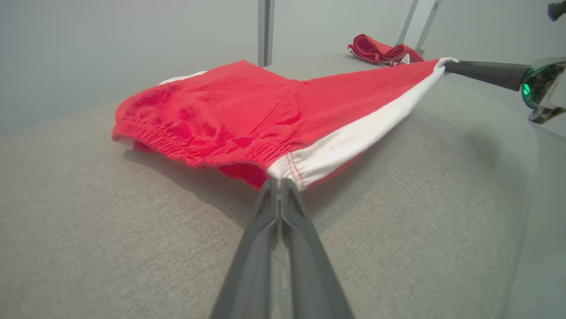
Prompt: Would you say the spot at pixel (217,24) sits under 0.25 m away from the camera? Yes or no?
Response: No.

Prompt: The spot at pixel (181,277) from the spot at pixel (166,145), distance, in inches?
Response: Around 4.1 in.

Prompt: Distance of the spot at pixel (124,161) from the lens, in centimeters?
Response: Around 20.2 cm.

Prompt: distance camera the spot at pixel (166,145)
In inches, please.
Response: Around 7.1 in.

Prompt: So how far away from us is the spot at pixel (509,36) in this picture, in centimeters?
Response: Around 89.6 cm.

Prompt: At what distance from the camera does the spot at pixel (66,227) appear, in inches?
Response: Around 6.0 in.

